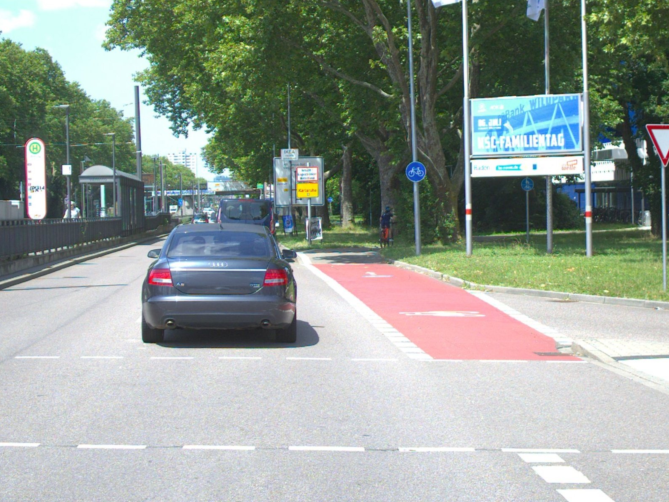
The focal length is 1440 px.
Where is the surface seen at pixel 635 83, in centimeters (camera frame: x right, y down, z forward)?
(1311, -723, 6268)

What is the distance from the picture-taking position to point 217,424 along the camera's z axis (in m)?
10.4

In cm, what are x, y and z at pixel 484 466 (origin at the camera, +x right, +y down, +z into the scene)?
(93, 133, 895)

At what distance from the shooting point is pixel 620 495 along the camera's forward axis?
26.3 feet

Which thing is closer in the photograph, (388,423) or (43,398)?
(388,423)

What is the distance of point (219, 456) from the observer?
9062mm

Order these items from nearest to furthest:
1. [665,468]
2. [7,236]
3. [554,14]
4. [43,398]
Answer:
[665,468] < [43,398] < [7,236] < [554,14]

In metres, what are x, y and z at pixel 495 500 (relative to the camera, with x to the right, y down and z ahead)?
(0.87, 1.34, 7.78)

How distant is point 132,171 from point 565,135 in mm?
31307

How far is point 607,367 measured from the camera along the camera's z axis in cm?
1489

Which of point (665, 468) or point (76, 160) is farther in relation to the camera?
point (76, 160)

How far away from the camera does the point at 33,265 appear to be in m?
34.1

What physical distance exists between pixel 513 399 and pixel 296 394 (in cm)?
184

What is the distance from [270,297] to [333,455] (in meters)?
6.93

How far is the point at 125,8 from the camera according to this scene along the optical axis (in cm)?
6730

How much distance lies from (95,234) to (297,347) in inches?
1285

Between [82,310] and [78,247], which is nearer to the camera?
[82,310]

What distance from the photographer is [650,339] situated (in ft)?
59.7

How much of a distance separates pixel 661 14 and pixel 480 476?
23.3m

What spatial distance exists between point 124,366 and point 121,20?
53790 mm

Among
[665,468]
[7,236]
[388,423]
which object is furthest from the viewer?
[7,236]

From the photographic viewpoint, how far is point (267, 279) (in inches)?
631

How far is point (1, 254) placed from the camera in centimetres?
3075
